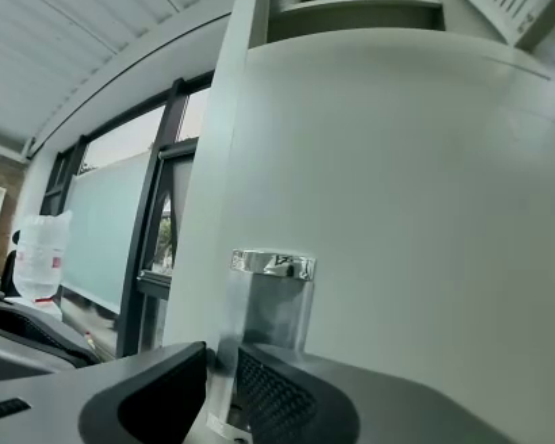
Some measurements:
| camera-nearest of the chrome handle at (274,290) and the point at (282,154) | chrome handle at (274,290) |
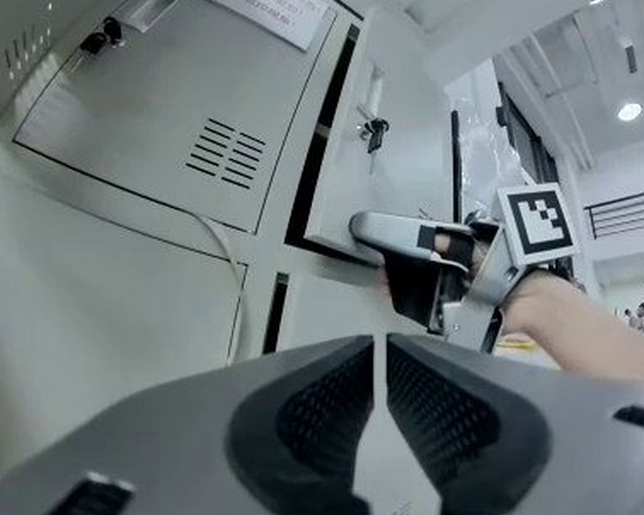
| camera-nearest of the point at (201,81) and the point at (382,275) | point at (201,81) |
